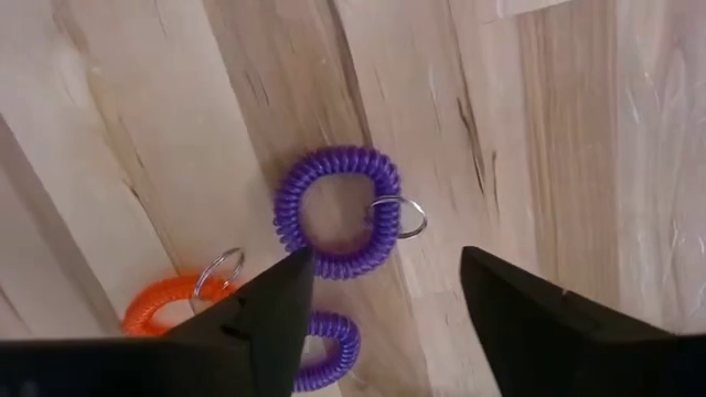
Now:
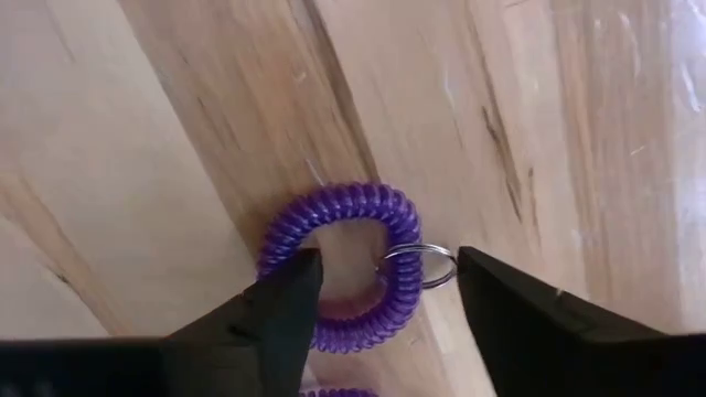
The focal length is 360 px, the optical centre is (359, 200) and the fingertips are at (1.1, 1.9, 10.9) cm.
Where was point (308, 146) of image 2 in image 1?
[321, 114]
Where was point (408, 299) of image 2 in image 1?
[387, 241]
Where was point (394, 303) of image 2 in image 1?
[375, 244]
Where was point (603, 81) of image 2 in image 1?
[558, 89]
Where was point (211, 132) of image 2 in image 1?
[252, 98]
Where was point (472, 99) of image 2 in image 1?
[450, 91]
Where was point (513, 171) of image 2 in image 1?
[479, 152]
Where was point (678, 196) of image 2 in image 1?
[619, 192]
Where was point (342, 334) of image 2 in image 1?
[333, 265]
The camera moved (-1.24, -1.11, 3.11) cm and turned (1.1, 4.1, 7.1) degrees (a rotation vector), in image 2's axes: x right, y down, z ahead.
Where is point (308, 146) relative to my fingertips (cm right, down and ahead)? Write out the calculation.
In image 1: (321, 114)
Lens distortion: small
Corrected for the turn = (321, 114) rotated by (-1.1, -4.1, -7.1) degrees = (285, 127)
Shift in x = 285 - 308 = -23 px
Pixels from centre = 285 - 359 = -74 px
Depth = (focal length * move right - pixels from centre * move ahead) / shift = (360 * (-1.24) - (-74) * 3.11) / (-23) = (-446.4 - (-230.14)) / (-23) = -216.26 / (-23) = 9.4 cm
Right of the camera = (x - centre x) * depth / focal length = (308 - 359) * 9.4 / 360 = -1.3 cm
Down from the camera = (y - centre y) * depth / focal length = (146 - 200) * 9.4 / 360 = -1.4 cm
Offset = (right, down, depth) - fingertips = (-1.3, -1.4, 9.4) - (1.1, 1.9, 10.9) = (-2.4, -3.3, -1.5) cm
Would the fingertips close on that exact spot? no
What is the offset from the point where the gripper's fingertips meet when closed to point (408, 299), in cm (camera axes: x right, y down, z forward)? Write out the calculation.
In image 1: (387, 241)
Lens distortion: small
Corrected for the turn = (387, 241) rotated by (-1.1, -4.1, -7.1) degrees = (367, 246)
Shift in y = 246 - 299 = -53 px
Pixels from centre = 246 - 200 = 46 px
Depth = (focal length * move down - pixels from centre * move ahead) / shift = (360 * (-1.11) - 46 * 3.11) / (-53) = (-399.6 - 143.06) / (-53) = -542.66 / (-53) = 10.2 cm
Right of the camera = (x - centre x) * depth / focal length = (408 - 359) * 10.2 / 360 = 1.4 cm
Down from the camera = (y - centre y) * depth / focal length = (299 - 200) * 10.2 / 360 = 2.8 cm
Offset = (right, down, depth) - fingertips = (1.4, 2.8, 10.2) - (1.1, 1.9, 10.9) = (0.3, 0.9, -0.7) cm
Would the fingertips close on that exact spot? yes
